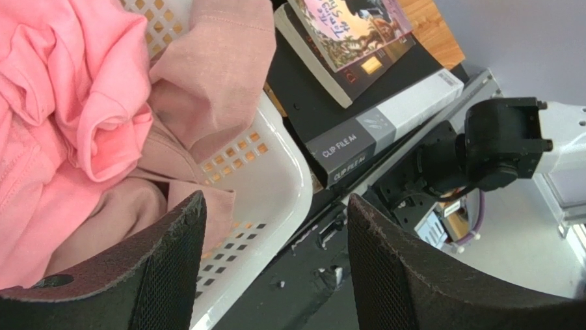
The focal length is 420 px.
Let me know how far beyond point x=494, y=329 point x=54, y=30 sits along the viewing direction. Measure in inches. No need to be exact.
about 7 inches
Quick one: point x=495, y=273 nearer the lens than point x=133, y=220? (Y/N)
N
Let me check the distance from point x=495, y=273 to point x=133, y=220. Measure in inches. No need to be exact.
about 20 inches
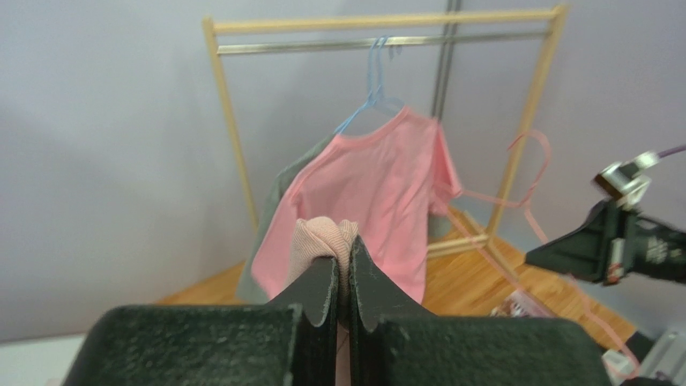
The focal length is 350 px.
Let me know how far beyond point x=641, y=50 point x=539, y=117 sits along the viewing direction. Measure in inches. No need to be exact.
about 8 inches
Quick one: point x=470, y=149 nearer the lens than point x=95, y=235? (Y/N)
N
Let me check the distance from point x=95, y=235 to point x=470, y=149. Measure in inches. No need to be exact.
about 37 inches
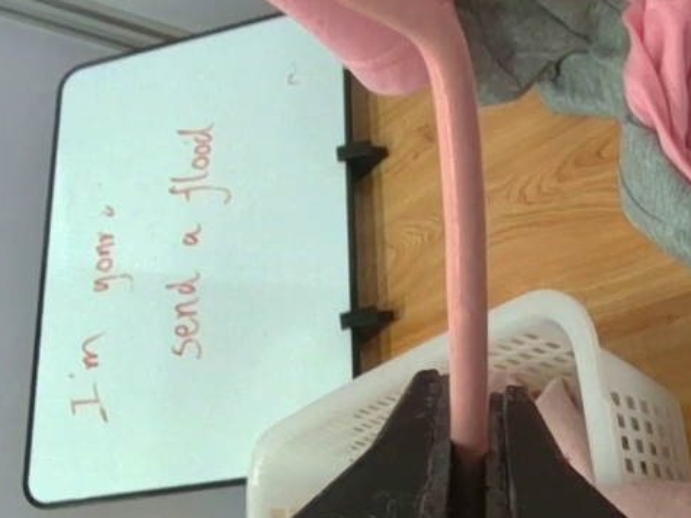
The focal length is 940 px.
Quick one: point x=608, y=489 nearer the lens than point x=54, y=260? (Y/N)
Y
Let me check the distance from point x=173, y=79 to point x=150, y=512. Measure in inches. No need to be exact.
about 16 inches
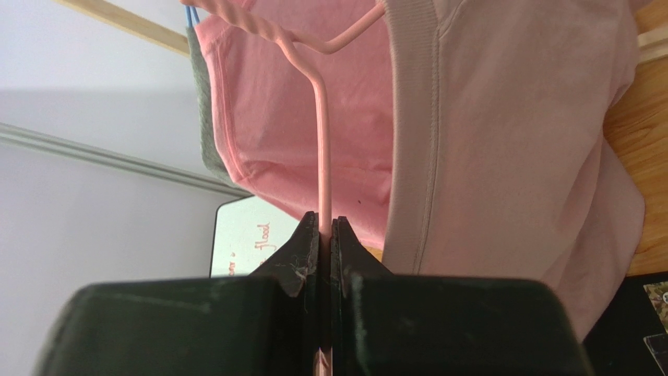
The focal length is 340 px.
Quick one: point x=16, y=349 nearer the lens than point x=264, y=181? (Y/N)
N
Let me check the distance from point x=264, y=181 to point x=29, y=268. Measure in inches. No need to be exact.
about 29 inches
